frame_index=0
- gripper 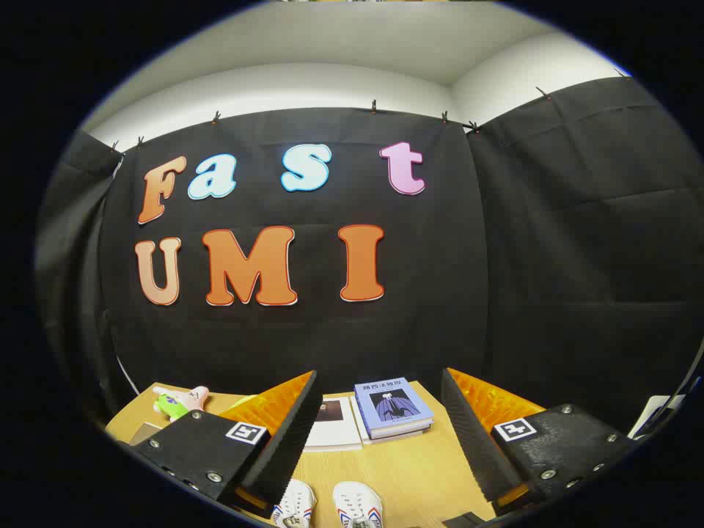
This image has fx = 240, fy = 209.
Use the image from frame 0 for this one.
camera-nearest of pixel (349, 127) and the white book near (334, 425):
the white book near (334, 425)
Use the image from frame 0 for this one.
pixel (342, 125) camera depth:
865 millimetres
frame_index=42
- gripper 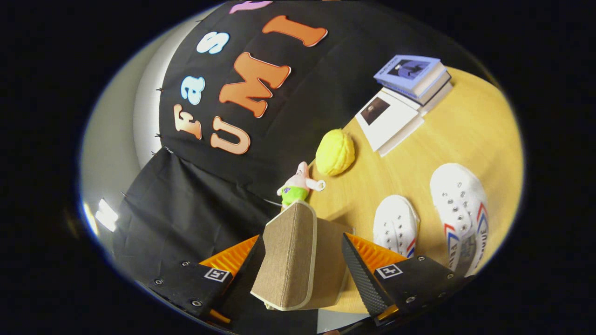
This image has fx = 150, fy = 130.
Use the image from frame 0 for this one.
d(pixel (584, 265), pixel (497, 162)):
588 millimetres
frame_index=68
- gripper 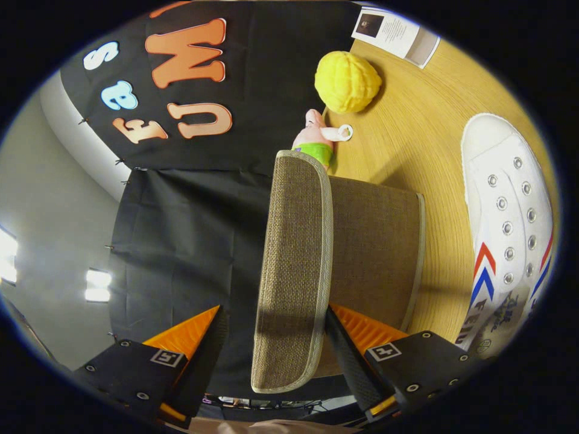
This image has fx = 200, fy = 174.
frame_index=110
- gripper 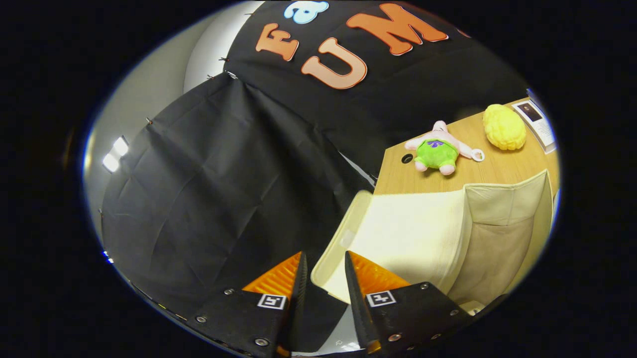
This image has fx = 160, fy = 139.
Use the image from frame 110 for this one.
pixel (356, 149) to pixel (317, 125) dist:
303 millimetres
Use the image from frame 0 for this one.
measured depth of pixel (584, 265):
476 millimetres
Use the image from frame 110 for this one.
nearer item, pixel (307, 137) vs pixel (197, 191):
pixel (197, 191)
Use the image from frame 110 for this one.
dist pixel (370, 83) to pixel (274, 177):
677 millimetres
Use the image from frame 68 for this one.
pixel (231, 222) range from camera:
1039 millimetres
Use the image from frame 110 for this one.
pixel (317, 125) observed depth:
959 millimetres
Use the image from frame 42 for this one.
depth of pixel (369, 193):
356 millimetres
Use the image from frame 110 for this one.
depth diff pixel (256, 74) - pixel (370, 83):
149 millimetres
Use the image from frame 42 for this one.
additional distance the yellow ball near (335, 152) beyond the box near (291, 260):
243 millimetres
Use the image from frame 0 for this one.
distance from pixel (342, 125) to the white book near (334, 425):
1206 millimetres
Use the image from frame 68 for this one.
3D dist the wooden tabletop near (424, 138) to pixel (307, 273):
235 millimetres
